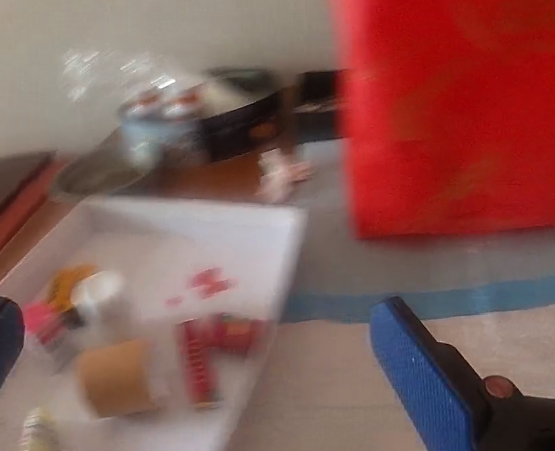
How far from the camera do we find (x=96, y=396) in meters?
0.233

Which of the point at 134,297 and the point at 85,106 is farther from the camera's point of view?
the point at 85,106

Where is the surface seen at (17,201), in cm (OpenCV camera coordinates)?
(-51.4, -3.7, 71.1)

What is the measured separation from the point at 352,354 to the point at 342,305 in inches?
1.94

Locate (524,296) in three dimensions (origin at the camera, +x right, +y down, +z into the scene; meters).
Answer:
(0.213, 0.065, 0.306)

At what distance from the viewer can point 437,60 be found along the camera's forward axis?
26.9cm

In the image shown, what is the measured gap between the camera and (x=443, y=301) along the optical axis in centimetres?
32.1

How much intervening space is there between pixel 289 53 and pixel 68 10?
0.455 meters

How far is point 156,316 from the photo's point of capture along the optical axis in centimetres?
33.9

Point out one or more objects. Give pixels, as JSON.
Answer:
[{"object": "tray", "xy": [288, 254]}]

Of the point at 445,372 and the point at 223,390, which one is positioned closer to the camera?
the point at 445,372

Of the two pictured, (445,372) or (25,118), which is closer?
(445,372)

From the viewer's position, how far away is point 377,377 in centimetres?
27.4

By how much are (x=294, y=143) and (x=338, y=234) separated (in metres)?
0.207

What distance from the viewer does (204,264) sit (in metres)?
0.389

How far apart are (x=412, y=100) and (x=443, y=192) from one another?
0.085 meters

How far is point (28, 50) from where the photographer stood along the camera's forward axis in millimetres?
725

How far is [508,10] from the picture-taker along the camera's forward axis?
0.775 feet
